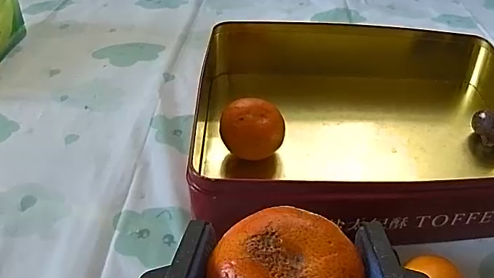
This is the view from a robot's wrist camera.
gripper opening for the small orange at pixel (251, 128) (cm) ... 4.0
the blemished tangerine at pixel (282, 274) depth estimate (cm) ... 9.4
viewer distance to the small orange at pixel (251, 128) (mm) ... 265
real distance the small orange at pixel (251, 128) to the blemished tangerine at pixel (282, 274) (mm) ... 174
